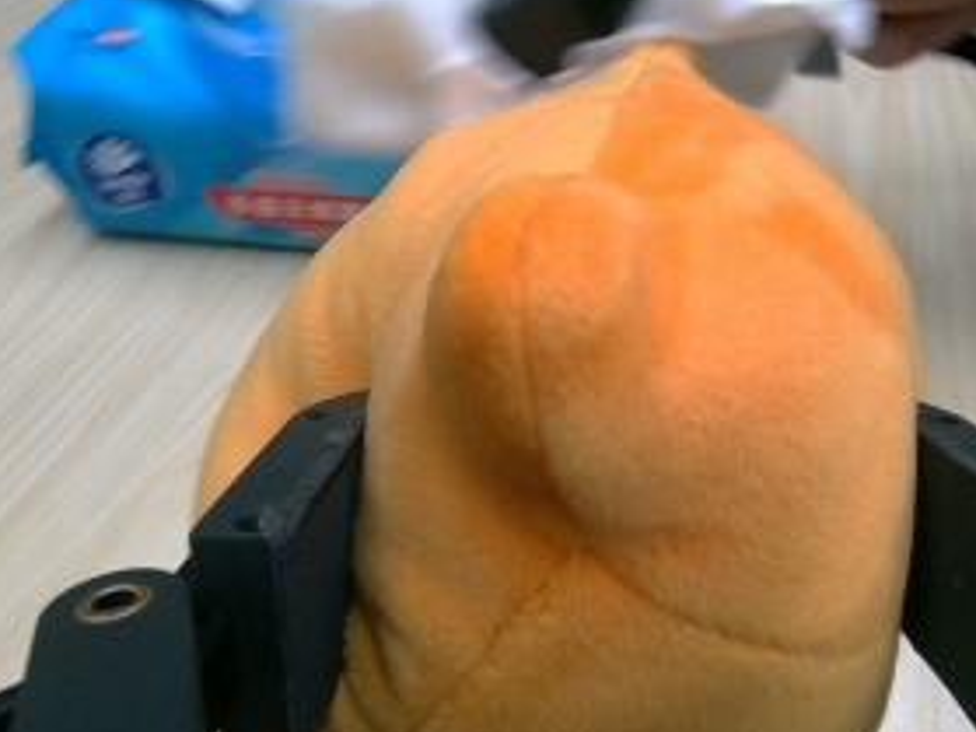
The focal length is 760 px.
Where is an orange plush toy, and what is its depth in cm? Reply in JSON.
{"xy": [606, 299], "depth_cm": 6.1}
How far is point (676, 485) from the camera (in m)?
0.063
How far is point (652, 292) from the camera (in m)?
0.064
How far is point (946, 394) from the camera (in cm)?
22.4
